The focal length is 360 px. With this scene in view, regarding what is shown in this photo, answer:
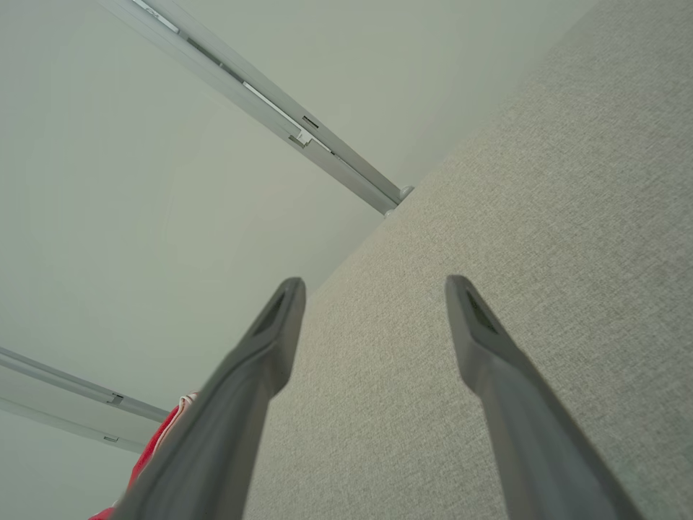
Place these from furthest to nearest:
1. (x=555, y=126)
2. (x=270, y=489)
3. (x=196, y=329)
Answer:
(x=196, y=329), (x=270, y=489), (x=555, y=126)

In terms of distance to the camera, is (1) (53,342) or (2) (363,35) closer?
(2) (363,35)

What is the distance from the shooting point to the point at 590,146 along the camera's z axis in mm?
227

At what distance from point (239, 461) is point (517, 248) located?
218 mm

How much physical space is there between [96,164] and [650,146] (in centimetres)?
85.4

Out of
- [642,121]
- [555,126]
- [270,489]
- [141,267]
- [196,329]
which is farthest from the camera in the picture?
[196,329]

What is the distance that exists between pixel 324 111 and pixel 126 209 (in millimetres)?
465

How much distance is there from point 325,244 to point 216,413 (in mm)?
753

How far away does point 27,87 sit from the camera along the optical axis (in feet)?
2.072

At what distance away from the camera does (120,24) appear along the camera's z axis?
0.588 meters

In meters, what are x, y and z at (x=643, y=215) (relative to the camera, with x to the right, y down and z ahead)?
(0.155, -0.023, 0.175)

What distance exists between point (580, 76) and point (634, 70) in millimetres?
52

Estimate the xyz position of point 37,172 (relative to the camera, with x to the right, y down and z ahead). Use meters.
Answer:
(-0.619, -0.174, 0.714)

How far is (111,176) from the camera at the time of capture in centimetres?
72.1

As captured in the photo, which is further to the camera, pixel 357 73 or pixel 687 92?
pixel 357 73

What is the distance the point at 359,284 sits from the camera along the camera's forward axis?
395mm

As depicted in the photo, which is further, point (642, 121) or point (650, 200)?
point (642, 121)

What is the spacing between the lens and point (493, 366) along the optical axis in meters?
0.075

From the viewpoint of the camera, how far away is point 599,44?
0.286 metres

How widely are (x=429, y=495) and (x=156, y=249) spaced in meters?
0.794

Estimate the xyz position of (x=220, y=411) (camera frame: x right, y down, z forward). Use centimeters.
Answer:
(-2.3, 2.8, 6.7)

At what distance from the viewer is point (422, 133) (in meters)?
0.703

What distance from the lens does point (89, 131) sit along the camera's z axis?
26.57 inches
